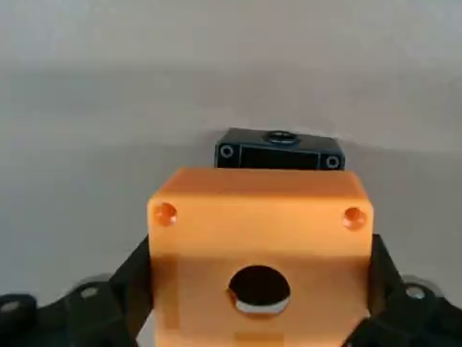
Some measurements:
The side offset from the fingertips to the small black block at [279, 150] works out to 0.4 cm right.
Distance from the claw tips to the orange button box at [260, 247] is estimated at 2.9 cm.
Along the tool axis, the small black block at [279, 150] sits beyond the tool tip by 4.5 cm.
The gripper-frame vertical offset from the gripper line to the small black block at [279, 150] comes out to 3.1 cm up.
